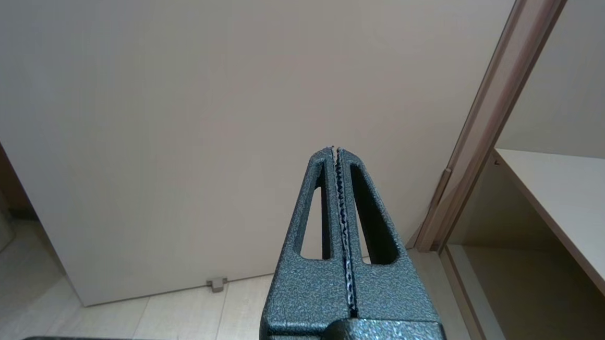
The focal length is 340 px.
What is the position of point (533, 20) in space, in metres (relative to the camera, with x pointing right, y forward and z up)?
(0.423, 0.611, 0.273)

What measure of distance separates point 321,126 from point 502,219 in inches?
25.17

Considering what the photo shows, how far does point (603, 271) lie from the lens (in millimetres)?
495

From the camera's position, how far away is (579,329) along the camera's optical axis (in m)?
0.833

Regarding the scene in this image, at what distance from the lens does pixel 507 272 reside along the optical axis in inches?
37.59

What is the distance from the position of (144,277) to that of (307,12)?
0.690 meters

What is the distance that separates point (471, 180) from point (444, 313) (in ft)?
1.193

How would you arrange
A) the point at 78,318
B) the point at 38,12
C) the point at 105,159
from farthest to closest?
the point at 78,318
the point at 105,159
the point at 38,12

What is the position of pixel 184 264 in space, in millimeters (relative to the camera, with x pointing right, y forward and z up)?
(-284, 808, -229)

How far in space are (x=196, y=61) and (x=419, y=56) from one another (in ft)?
1.338

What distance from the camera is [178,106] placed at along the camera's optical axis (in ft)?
1.930

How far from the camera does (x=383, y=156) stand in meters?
0.774

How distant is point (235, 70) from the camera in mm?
577

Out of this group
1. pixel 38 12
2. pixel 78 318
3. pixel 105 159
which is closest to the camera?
pixel 38 12

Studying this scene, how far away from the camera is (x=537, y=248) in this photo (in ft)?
3.359

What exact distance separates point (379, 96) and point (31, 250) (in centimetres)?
104.4

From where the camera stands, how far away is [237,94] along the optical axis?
601 mm

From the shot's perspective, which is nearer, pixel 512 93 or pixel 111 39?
pixel 111 39

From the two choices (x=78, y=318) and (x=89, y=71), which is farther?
(x=78, y=318)

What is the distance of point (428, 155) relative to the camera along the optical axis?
808 millimetres

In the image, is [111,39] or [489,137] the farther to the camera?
[489,137]

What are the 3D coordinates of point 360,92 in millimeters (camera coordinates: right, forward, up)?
(113, 658, 152)

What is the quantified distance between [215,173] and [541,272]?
959 millimetres
